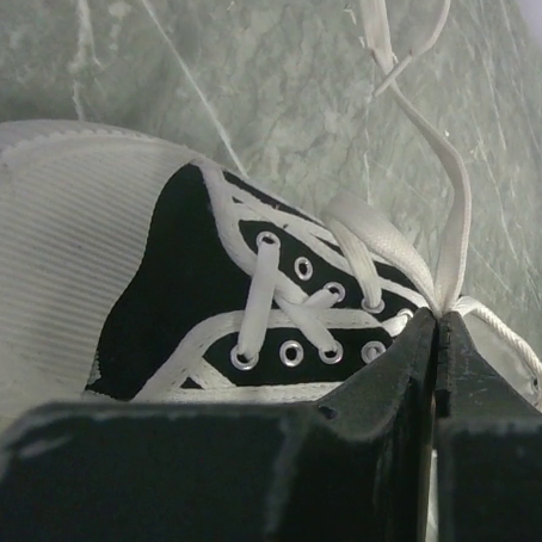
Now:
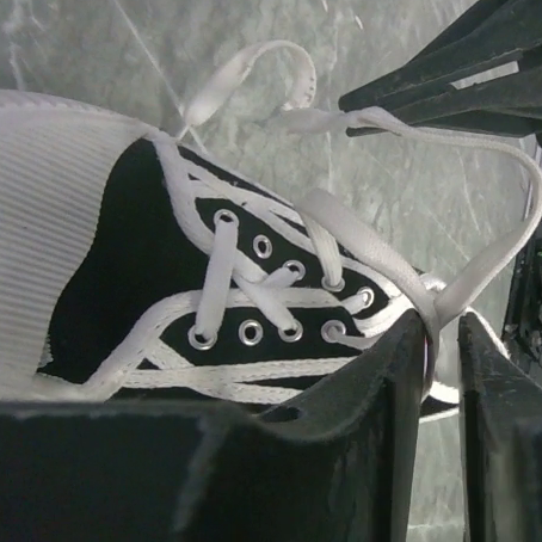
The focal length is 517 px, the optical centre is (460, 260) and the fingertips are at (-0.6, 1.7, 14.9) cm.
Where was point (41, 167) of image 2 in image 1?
[96, 190]
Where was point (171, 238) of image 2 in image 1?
[215, 259]
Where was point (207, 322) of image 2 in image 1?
[249, 342]
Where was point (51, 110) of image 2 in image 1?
[107, 137]
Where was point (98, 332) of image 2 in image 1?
[144, 350]
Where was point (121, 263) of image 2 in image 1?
[167, 283]
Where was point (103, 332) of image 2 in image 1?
[148, 351]
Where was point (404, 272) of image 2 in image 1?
[423, 276]
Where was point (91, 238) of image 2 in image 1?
[140, 258]
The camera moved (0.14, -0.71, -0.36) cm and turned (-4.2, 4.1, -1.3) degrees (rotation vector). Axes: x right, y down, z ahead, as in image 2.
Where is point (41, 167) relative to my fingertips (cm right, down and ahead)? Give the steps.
Match in image 1: (96, 190)
Lens distortion: small
Corrected for the turn = (96, 190) rotated by (4.2, -4.1, 1.3) degrees = (34, 137)
Shift in y = 137 - 167 = -30 px
Pixels from centre = 137 - 260 = -123 px
Depth = (focal length * move down - pixels from centre * move ahead) / shift = (517 * (-0.71) - (-123) * (-0.36)) / (-30) = (-367.07 - 44.28) / (-30) = -411.35 / (-30) = 13.7 cm
Right of the camera ~ -11.3 cm
Down from the camera ~ -2.5 cm
Offset = (right, down, depth) - fingertips = (-11.3, -2.5, 13.7) - (-0.6, 1.7, 14.9) = (-10.7, -4.2, -1.2) cm
Between the fingers? no
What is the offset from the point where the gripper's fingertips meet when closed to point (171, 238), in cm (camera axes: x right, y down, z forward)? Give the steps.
Match in image 1: (215, 259)
Lens distortion: small
Corrected for the turn = (215, 259) rotated by (4.2, -4.1, 1.3) degrees = (168, 214)
Shift in y = 214 - 238 = -24 px
Pixels from centre = 214 - 260 = -46 px
Depth = (focal length * move down - pixels from centre * move ahead) / shift = (517 * (-0.71) - (-46) * (-0.36)) / (-24) = (-367.07 - 16.56) / (-24) = -383.63 / (-24) = 16.0 cm
Right of the camera = (x - centre x) * depth / focal length = (171 - 460) * 16.0 / 517 = -8.9 cm
Down from the camera = (y - centre y) * depth / focal length = (238 - 260) * 16.0 / 517 = -0.7 cm
Offset = (right, down, depth) - fingertips = (-8.9, -0.7, 16.0) - (-0.6, 1.7, 14.9) = (-8.3, -2.4, 1.1) cm
Between the fingers? no
